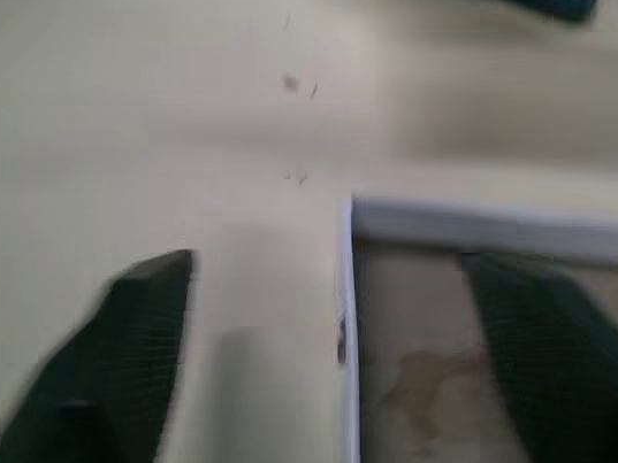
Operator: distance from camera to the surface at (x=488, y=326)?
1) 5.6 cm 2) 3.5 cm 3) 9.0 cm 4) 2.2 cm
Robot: 3
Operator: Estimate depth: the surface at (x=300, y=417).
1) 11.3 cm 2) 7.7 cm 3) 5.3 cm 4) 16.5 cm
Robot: 1
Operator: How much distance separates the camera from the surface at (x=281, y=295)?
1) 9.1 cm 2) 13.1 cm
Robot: 2
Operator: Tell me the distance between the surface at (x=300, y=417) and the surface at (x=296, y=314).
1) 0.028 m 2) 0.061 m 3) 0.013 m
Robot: 1
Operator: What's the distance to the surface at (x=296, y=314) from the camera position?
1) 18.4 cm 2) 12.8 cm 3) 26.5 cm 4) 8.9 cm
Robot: 2
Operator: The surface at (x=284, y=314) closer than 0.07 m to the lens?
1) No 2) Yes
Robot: 1
